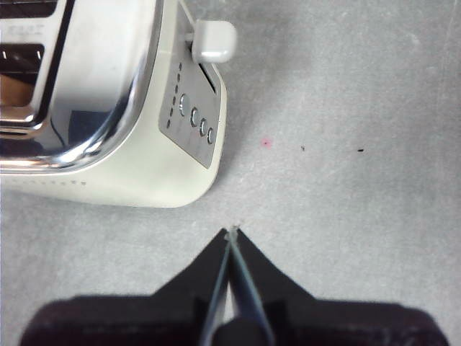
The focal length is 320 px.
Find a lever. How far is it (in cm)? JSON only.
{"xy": [215, 40], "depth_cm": 21.2}
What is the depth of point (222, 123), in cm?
30.7
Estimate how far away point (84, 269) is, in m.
0.34
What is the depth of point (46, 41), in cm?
17.4
